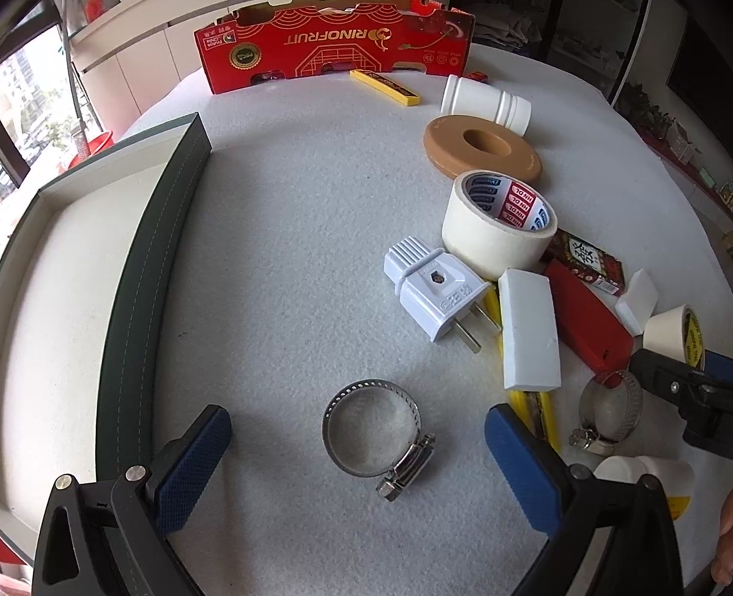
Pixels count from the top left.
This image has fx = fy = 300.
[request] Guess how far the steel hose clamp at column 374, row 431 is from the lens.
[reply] approx. 0.105 metres
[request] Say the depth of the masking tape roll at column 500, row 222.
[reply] approx. 0.110 metres
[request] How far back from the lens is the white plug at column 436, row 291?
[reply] approx. 0.115 metres
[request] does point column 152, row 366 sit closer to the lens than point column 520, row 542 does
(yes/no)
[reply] no
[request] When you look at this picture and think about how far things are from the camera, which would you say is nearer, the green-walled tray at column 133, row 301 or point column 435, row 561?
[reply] point column 435, row 561
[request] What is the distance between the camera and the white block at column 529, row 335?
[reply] approx. 0.104 metres
